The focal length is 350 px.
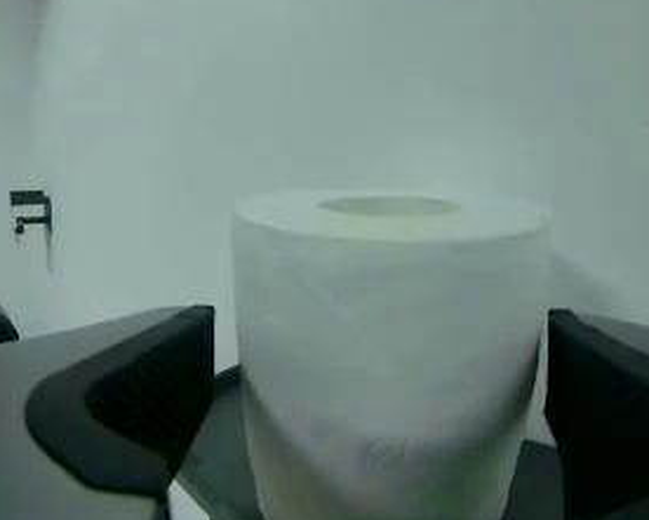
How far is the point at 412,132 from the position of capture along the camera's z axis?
143mm

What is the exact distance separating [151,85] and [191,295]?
208mm

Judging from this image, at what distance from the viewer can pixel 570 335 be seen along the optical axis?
0.238 feet

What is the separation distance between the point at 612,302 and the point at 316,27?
0.19 meters

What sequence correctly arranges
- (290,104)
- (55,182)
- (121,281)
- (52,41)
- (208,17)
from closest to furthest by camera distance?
1. (290,104)
2. (208,17)
3. (121,281)
4. (55,182)
5. (52,41)

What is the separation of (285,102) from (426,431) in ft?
0.58

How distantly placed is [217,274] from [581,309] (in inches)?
9.11

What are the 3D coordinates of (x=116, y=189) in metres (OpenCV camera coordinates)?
(-0.259, -0.072, 0.413)

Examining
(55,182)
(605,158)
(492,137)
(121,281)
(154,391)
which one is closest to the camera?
(154,391)

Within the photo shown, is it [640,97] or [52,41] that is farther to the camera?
[52,41]

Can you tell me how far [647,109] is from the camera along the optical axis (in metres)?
0.08

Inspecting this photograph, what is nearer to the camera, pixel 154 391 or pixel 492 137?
pixel 154 391

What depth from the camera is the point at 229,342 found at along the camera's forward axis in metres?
0.28

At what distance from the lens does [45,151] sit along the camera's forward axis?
879 mm

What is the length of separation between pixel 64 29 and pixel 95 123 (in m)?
0.56

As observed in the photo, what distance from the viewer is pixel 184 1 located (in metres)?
0.26

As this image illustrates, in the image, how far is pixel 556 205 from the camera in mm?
113

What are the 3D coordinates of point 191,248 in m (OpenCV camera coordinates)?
(-0.108, -0.006, 0.293)

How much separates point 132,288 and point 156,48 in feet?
0.88

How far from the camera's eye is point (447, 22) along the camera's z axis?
0.389 ft

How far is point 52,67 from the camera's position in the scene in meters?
0.81

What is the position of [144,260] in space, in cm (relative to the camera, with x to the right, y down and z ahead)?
(-18.9, 0.8, 37.2)

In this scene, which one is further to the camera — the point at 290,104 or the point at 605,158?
the point at 290,104
